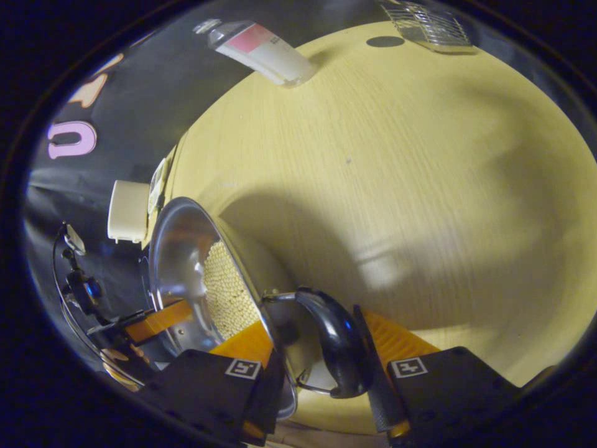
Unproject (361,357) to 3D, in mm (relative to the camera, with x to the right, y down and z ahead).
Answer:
(28, 74, 73)

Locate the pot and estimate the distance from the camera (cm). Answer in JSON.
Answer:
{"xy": [180, 249], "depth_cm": 24.9}

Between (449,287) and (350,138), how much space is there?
0.152 meters

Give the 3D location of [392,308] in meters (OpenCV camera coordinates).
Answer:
(0.065, 0.068, 0.117)

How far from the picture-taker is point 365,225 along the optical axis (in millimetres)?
138

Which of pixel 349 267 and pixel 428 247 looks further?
pixel 349 267

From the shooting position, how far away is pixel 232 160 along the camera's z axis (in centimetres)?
25.7

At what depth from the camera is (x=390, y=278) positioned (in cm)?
12.1

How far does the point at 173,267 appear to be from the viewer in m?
0.251

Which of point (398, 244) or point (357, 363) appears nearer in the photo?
point (357, 363)

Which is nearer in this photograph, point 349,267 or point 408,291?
point 408,291

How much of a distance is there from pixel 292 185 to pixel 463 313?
7.28 inches

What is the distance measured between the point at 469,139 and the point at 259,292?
0.601 feet

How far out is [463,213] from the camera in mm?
95

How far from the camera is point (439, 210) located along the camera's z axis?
0.106 metres

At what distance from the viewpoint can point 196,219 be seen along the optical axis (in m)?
0.221

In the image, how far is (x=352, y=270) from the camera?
140 millimetres

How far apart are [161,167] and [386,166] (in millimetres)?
642
